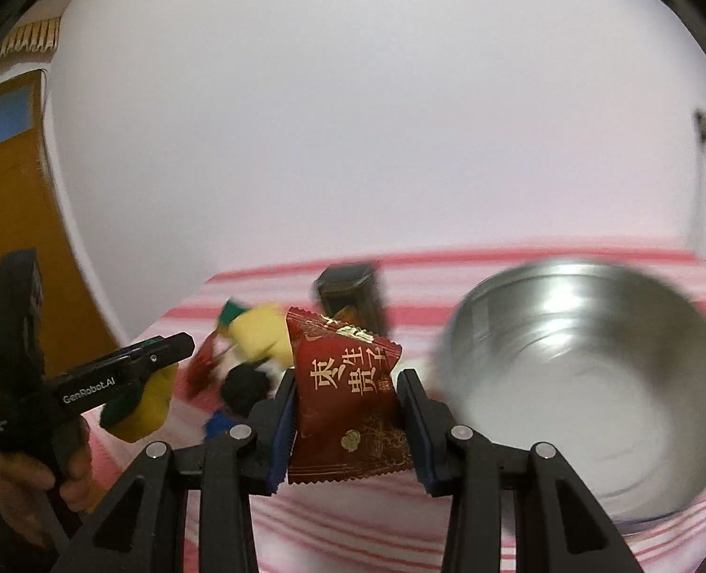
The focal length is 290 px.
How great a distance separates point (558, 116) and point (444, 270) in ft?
1.166

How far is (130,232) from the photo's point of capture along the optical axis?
840mm

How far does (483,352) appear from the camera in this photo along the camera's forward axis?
0.826 ft

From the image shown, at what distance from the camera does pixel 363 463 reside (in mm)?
93

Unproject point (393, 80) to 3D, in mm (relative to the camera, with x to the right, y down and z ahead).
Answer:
(70, -356, 411)

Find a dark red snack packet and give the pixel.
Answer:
(350, 401)

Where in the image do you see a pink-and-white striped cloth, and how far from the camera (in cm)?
(369,534), 14.4 cm

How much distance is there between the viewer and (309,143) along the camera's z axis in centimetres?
51.8

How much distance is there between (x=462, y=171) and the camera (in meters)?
0.461

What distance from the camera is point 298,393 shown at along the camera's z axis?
0.333 feet

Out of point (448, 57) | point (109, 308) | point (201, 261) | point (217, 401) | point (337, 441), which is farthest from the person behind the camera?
point (109, 308)

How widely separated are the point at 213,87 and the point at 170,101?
0.528 ft

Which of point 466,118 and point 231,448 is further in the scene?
point 466,118

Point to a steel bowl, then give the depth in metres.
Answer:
(582, 401), 0.172 metres

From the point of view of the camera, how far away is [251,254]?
2.325 ft

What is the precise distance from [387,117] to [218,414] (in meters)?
0.506

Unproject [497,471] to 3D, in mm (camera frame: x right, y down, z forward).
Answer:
(38, 47, 58)

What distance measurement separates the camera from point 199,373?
0.318 m

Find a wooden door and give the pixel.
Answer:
[10,213]

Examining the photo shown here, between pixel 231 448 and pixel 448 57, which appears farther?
pixel 448 57

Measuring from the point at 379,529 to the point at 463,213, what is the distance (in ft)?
1.633
